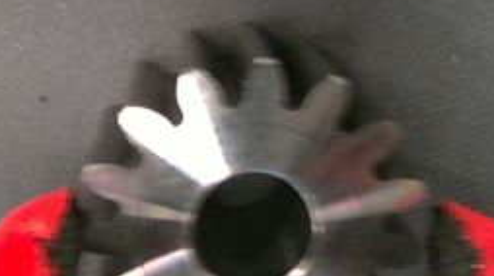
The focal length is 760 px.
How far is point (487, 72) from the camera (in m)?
0.111
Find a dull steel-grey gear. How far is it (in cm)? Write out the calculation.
Position in the image: (255, 207)
Edges: (128, 235), (413, 207)
Size in pixels = sqrt((413 - 128)**2 + (235 - 207)**2) = 286 px
Real size ~ 3.5 cm
Depth = focal length * real size / size in pixels = 760 * 3.5 / 286 = 9.3 cm
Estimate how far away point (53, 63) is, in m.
0.110
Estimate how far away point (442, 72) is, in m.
0.110
